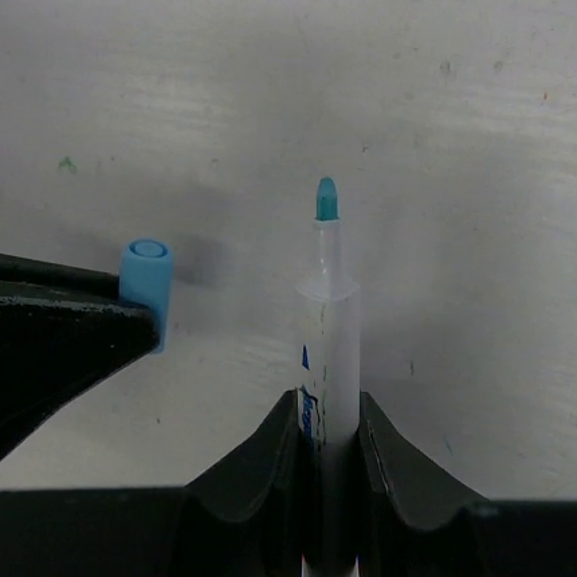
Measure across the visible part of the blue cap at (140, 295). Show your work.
Real span ≈ 1.2 cm
Edges: (120, 295), (169, 295)
Span in pixels = 169 - 120 = 49 px
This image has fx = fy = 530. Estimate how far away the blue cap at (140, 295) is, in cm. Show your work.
Distance = focal length * real span / span in pixels = 530 * 1.2 / 49 = 13.0 cm
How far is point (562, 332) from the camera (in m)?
0.146
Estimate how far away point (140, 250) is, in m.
0.129
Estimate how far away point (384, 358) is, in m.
0.161
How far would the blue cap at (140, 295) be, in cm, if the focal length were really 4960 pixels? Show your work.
Distance = focal length * real span / span in pixels = 4960 * 1.2 / 49 = 121.5 cm
